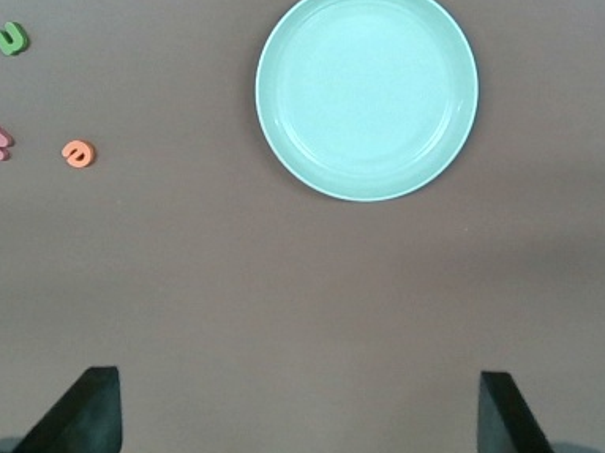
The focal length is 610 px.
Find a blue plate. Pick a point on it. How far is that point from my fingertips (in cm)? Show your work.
Where the fingertips would meet: pixel (304, 385), depth: about 16.4 cm
Blue plate: pixel (367, 74), depth: about 55.8 cm
Ahead = object depth - fingertip depth = 55.8 - 16.4 = 39.4 cm
Right of the fingertips: about 3.1 cm
Down from the fingertips: about -14.0 cm
Straight-line distance = sqrt(ahead^2 + right^2 + down^2) = sqrt(39.4^2 + 3.1^2 + (-14.0)^2) = 41.9 cm
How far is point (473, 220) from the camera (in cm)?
59.4
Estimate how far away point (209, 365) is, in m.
0.62
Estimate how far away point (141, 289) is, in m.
0.61
